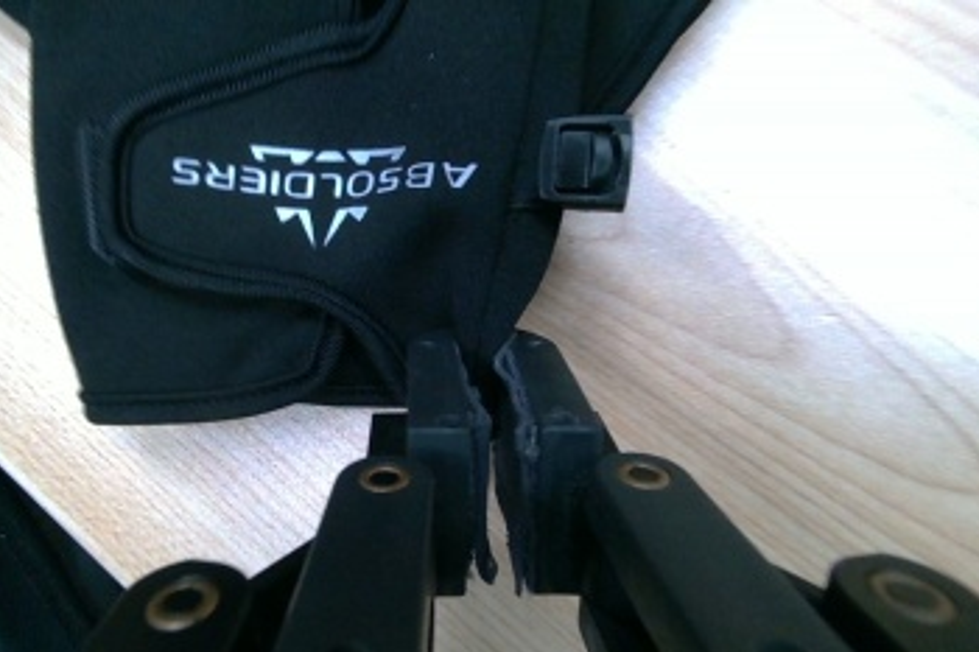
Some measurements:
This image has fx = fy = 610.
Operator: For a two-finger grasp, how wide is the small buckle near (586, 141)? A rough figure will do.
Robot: About 1 cm, judging by the image.
